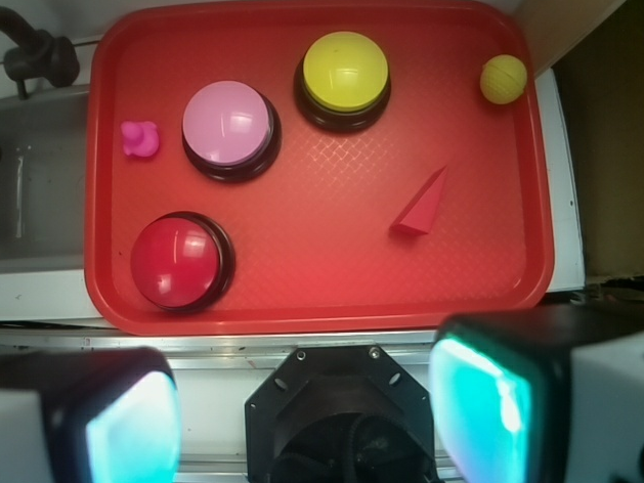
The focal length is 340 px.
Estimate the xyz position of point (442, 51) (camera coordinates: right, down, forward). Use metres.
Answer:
(0.113, -0.177, 0.311)

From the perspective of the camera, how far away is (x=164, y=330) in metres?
0.265

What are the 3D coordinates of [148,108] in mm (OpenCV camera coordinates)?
(-155, -119, 292)

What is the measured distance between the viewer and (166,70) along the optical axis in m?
0.295

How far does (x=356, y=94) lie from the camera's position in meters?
0.264

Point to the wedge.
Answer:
[422,202]

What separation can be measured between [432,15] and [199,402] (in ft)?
1.321

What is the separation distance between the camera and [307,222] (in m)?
0.293

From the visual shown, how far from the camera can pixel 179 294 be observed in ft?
0.816

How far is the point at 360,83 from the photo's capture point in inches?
10.38

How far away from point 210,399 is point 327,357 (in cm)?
10.8

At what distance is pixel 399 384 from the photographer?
26.6 centimetres

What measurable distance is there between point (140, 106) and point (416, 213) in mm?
260

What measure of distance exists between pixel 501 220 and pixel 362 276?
0.447 ft

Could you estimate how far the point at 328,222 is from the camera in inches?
11.58
